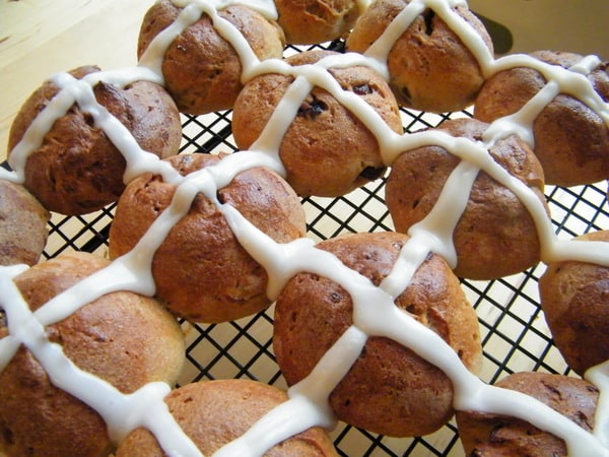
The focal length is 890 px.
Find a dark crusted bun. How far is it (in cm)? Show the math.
Position in the image: (381, 361)
Edges: (299, 273), (452, 401)
Apparent size = √((452 - 299)² + (401 - 273)²) = 199 px
Actual size ≈ 6.8 cm
Depth = focal length × actual size / apparent size = 890 × 6.8 / 199 = 30.4 cm
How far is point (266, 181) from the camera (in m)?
0.34
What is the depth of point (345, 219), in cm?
42.5
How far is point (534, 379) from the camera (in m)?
0.30
